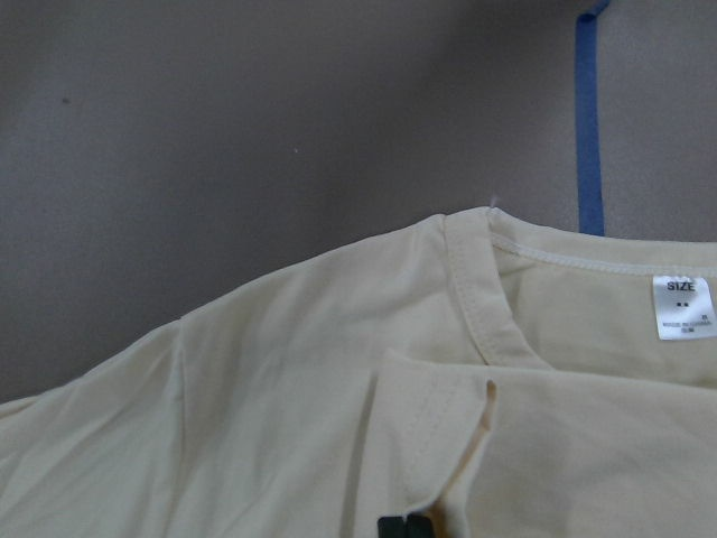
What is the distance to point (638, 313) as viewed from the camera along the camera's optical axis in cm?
20.4

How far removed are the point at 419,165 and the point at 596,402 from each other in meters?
0.127

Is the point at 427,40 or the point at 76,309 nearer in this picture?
the point at 76,309

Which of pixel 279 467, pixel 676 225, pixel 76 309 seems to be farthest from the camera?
pixel 76 309

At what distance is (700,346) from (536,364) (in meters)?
0.062

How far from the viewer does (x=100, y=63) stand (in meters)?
0.300

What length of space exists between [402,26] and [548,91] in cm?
8.7

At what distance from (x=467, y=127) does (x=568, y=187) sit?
5.6 cm

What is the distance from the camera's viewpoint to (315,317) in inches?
8.65

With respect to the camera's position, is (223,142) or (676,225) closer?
(676,225)

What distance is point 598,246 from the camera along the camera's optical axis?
217 millimetres

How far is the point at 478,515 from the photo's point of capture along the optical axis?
18.2 centimetres

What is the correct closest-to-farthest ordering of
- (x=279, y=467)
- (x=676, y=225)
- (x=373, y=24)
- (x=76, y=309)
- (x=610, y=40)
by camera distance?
1. (x=279, y=467)
2. (x=676, y=225)
3. (x=76, y=309)
4. (x=610, y=40)
5. (x=373, y=24)

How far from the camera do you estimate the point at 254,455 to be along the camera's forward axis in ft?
0.654

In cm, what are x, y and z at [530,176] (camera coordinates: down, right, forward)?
(-4.1, 7.7, 23.5)

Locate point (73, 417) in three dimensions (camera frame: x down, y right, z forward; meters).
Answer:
(0.062, -0.118, 0.214)

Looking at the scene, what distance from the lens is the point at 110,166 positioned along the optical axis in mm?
269

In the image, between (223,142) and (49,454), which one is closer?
(49,454)

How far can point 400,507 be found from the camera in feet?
0.567

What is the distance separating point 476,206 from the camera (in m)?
0.233

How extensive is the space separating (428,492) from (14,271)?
0.716ft

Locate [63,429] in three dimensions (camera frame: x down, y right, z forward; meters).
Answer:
(0.067, -0.122, 0.213)

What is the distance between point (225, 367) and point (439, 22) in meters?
0.209
